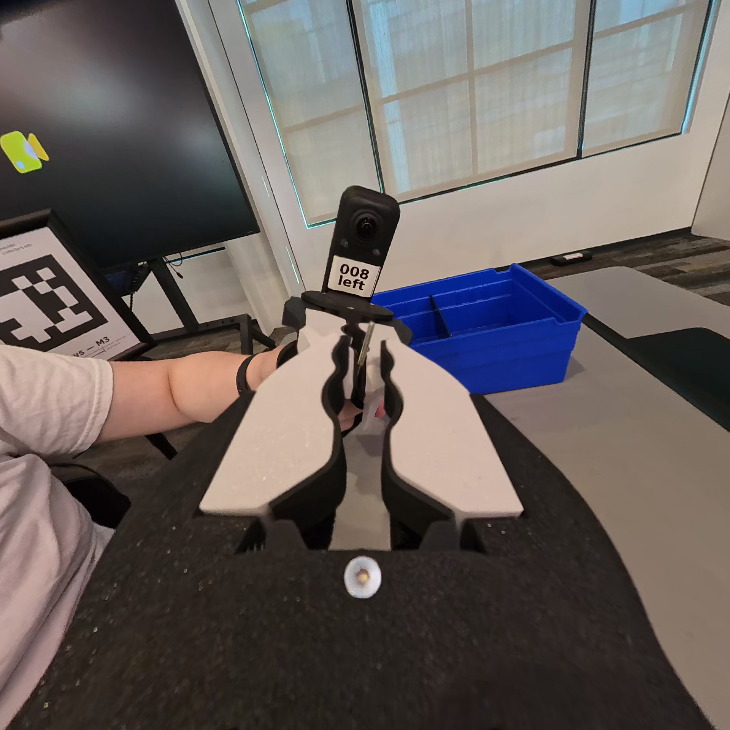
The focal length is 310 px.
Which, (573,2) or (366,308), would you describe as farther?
(573,2)

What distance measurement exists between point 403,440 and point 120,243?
1965 mm

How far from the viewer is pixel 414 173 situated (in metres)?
2.499

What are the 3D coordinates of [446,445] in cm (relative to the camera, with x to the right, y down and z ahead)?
(2.0, 2.0, 7.7)

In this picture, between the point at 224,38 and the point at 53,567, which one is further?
the point at 224,38

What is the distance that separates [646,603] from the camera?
0.674 ft

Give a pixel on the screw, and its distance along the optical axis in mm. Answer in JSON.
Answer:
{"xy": [368, 335], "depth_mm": 151}

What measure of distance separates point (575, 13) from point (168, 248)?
9.765 feet

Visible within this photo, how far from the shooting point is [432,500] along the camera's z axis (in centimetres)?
6.4

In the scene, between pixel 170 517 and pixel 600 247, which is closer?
pixel 170 517

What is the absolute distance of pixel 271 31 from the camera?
82.52 inches

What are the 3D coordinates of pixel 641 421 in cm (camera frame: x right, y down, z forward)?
(29.1, 6.0, 32.1)

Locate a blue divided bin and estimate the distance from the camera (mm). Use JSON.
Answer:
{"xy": [494, 340], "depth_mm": 352}

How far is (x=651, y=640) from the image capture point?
0.150ft

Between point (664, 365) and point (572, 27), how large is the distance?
299.2 cm

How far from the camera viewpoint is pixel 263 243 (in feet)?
8.375

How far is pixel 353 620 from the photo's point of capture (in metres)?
0.044

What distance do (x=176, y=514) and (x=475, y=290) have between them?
543 millimetres

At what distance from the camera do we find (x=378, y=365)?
0.144 meters
